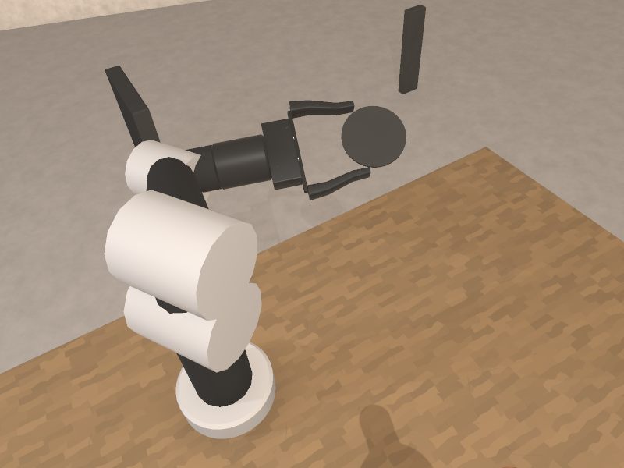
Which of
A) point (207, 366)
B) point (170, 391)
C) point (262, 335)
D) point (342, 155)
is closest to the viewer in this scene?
point (207, 366)

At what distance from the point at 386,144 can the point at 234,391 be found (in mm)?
423

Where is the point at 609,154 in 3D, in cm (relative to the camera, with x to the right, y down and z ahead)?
(113.7, -30.6, 187.9)

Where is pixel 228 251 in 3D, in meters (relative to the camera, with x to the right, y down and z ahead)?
(-0.067, 0.014, 0.398)

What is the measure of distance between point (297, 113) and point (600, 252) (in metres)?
0.49

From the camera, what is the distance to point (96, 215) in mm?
1811

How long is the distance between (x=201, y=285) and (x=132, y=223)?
0.264 feet

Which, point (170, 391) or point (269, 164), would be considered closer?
point (170, 391)

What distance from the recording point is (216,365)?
1.444 feet

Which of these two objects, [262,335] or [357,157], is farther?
[357,157]

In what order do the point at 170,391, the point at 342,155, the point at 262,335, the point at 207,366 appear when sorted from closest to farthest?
the point at 207,366
the point at 170,391
the point at 262,335
the point at 342,155

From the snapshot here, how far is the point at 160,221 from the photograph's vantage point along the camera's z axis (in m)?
0.39

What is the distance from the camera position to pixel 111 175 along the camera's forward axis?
1.97 m

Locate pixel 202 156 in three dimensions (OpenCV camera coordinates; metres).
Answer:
(-0.158, -0.112, 0.711)

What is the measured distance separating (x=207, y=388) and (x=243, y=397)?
5.5 centimetres

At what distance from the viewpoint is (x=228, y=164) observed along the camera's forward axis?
70.9 centimetres

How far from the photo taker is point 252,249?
43.4 cm

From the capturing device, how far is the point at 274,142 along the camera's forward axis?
0.73m

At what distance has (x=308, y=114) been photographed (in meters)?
0.77

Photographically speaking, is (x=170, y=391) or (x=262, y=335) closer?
(x=170, y=391)

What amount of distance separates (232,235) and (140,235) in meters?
0.07

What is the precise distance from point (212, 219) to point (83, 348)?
0.38 metres

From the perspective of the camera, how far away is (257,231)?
1708 millimetres
